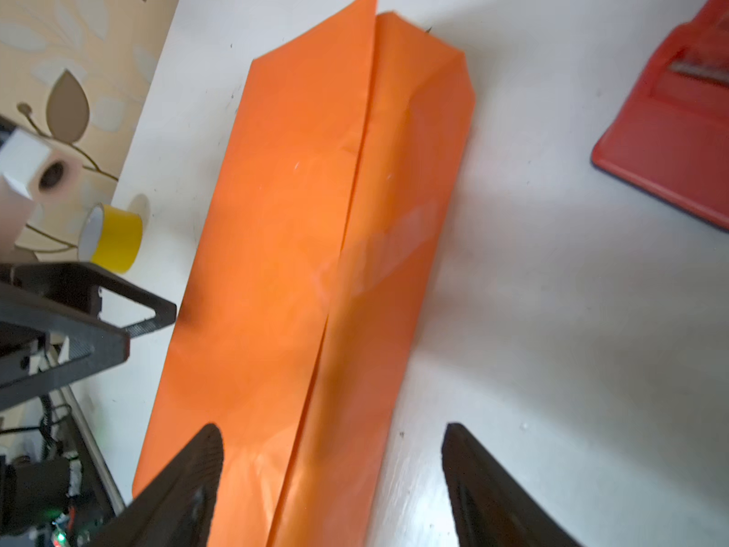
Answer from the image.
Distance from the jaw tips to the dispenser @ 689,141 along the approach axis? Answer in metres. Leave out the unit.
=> 0.045
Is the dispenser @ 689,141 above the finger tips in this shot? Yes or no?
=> Yes
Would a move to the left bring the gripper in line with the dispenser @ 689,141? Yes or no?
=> No
